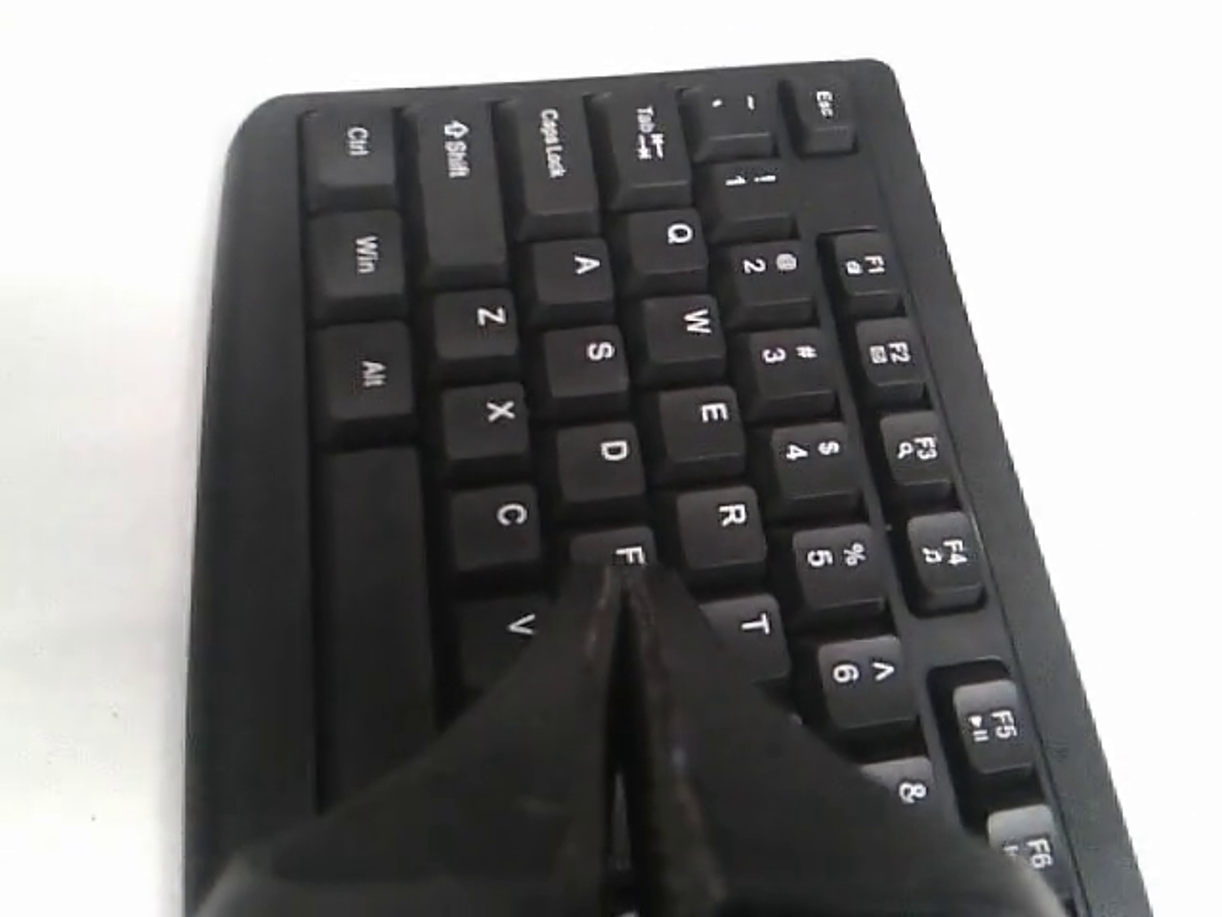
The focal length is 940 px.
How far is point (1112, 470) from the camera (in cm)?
19.8
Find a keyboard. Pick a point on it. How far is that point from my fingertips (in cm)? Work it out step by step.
Where the fingertips would meet: at (621, 685), depth ~ 12.0 cm
Keyboard: at (382, 289), depth ~ 17.1 cm
Ahead = object depth - fingertip depth = 17.1 - 12.0 = 5.1 cm
Right of the fingertips ~ -4.3 cm
Down from the fingertips ~ -5.8 cm
Straight-line distance = sqrt(ahead**2 + right**2 + down**2) = sqrt(5.1**2 + (-4.3)**2 + (-5.8)**2) = 8.8 cm
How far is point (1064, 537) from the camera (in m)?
0.192
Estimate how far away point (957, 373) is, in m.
0.178
